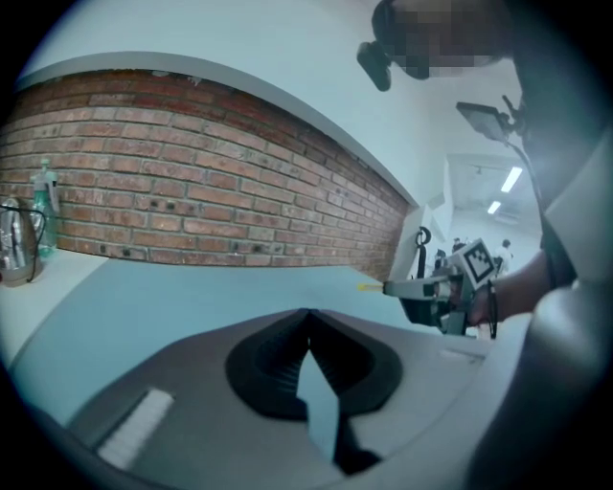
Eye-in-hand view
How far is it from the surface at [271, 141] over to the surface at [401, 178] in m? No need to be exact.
0.89m
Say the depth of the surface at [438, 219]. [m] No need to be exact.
2.11m
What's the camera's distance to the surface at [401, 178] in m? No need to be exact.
0.88m
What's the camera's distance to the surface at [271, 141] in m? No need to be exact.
0.49m
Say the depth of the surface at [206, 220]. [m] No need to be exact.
0.44m
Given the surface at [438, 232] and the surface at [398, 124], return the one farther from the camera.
the surface at [438, 232]
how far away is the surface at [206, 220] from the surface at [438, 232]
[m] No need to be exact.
4.09m
